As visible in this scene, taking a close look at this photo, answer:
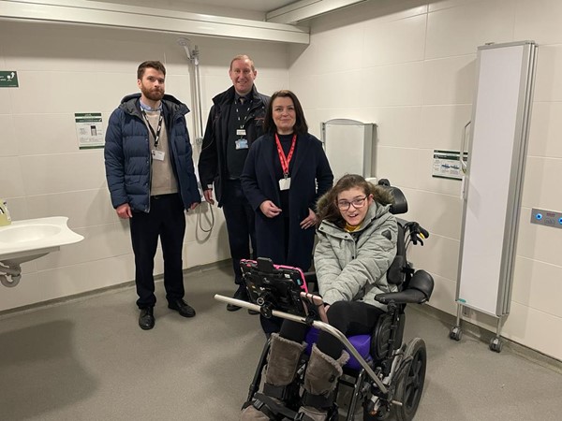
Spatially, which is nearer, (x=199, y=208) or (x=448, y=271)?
(x=448, y=271)

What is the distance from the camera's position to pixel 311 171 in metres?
2.57

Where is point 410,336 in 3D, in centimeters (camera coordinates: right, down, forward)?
(84, 82, 283)

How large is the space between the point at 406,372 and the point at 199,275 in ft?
7.85

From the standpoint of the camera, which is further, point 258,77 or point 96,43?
point 258,77

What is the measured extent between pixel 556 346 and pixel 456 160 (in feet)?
3.99

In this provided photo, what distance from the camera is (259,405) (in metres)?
1.73

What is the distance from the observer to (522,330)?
8.52 feet

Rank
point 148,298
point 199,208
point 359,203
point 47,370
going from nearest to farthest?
point 359,203 → point 47,370 → point 148,298 → point 199,208

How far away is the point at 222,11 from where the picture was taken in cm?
372

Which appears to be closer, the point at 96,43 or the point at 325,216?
the point at 325,216

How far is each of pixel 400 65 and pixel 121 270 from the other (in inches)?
107

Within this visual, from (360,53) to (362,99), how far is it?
351mm

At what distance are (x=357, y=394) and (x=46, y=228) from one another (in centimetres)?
182

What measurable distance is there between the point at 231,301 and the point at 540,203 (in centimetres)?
182

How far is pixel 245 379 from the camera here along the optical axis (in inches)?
94.7

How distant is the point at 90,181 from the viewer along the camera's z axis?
11.0ft

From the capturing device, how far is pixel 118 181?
2.76 meters

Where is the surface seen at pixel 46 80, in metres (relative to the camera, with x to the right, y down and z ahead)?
(-1.65, -0.91, 3.07)

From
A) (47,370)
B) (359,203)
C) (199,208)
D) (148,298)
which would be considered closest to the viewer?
(359,203)

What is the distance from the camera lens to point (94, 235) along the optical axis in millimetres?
3438

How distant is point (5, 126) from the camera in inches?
118

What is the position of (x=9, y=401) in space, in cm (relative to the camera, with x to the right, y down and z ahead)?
(-141, 99, 227)
